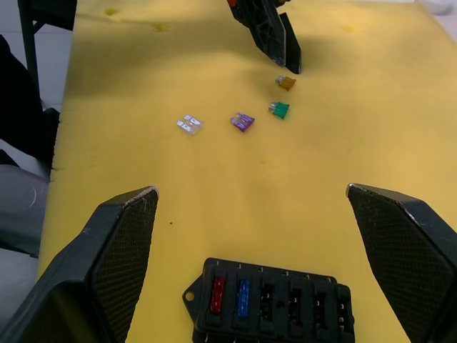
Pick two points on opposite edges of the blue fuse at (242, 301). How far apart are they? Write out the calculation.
True size ≈ 2.0 cm
Opposite edges: (242, 317), (244, 280)
Apparent size = √((244 − 242)² + (317 − 280)²) = 37 px
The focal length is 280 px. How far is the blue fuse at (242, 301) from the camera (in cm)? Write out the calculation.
Depth = focal length × true size ÷ apparent size = 280 × 2.0 ÷ 37 = 15.1 cm
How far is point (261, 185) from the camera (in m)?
0.228
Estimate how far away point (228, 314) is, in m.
0.155
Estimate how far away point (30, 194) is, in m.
0.369
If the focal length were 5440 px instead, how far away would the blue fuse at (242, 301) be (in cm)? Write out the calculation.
Depth = focal length × true size ÷ apparent size = 5440 × 2.0 ÷ 37 = 294.1 cm
